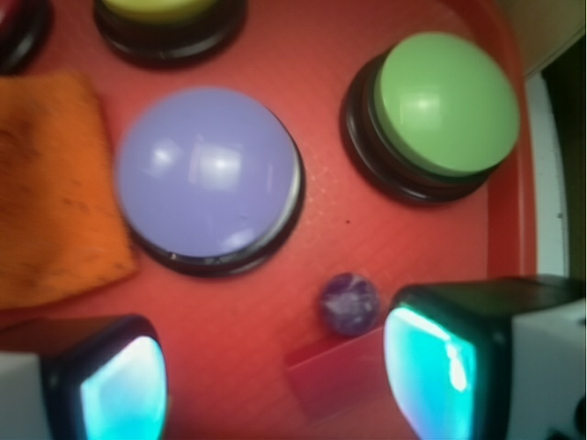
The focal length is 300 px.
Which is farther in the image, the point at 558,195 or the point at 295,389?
the point at 558,195

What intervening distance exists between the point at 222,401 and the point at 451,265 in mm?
128

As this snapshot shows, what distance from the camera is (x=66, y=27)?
15.9cm

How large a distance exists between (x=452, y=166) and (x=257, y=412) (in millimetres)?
137

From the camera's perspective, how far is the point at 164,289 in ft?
0.455

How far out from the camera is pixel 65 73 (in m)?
0.137

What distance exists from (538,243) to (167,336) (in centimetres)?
19.9

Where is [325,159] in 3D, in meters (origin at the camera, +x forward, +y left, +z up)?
(0.154, -0.024, 0.033)

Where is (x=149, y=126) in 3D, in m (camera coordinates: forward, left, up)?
(0.116, 0.050, 0.038)

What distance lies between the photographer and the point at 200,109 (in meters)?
0.118

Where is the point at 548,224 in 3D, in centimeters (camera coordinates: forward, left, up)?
(15.8, -15.2, 0.0)

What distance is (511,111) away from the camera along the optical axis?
0.131 m

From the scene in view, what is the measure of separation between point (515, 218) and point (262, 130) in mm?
129

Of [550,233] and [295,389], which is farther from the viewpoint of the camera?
[550,233]

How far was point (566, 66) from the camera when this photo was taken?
0.166 m

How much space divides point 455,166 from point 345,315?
78mm

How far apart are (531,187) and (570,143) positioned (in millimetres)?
65

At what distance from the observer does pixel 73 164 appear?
0.433ft

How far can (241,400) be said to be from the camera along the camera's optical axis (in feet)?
0.435

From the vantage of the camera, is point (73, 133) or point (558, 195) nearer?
point (73, 133)

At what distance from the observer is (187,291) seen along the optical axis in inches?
5.48
